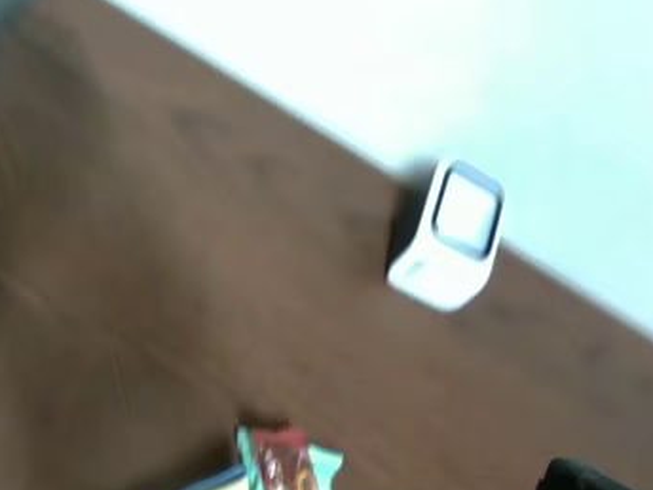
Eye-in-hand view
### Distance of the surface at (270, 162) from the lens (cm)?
about 62.4 cm

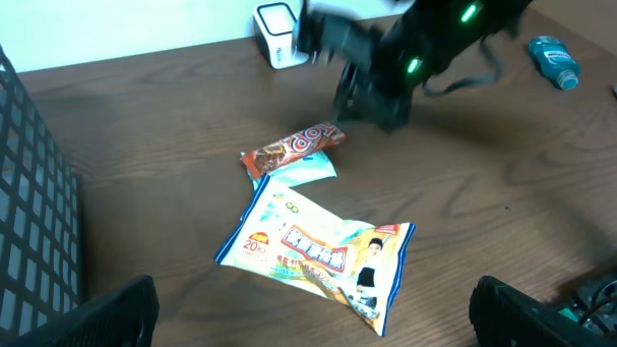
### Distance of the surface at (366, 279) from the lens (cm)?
about 38.2 cm

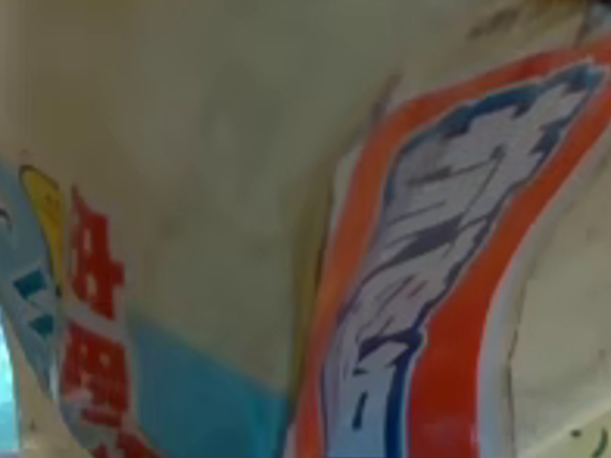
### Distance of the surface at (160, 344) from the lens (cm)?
about 7.1 cm

